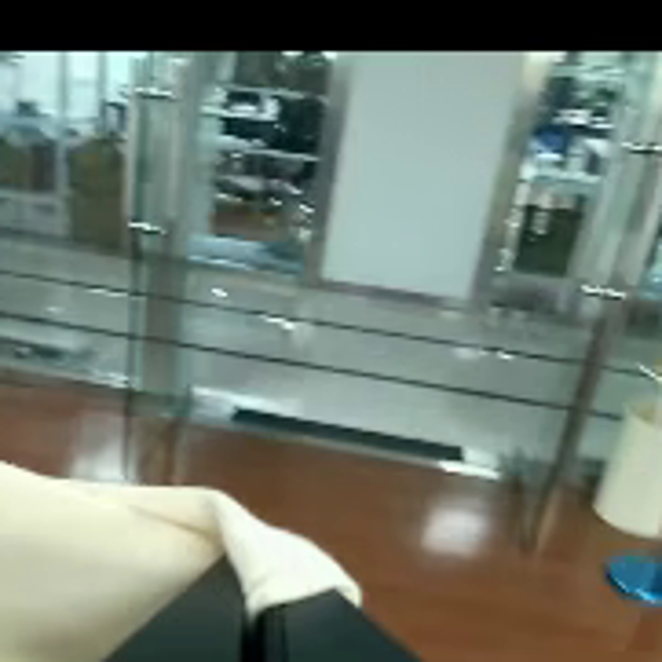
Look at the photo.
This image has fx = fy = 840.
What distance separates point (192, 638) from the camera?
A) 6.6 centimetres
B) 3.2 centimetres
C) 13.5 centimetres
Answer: C
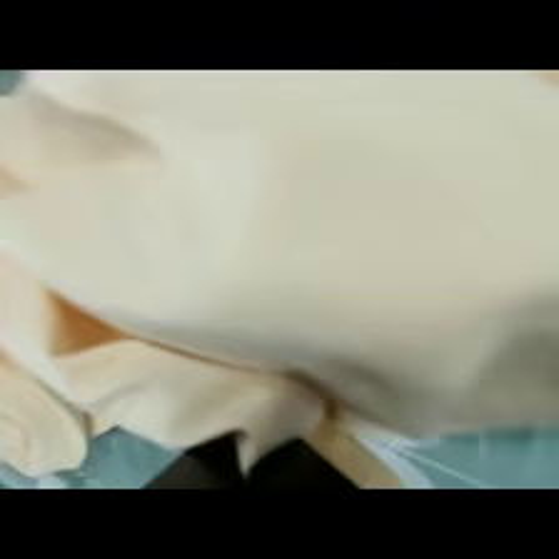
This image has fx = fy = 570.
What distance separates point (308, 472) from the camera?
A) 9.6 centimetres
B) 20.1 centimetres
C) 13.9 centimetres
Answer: C
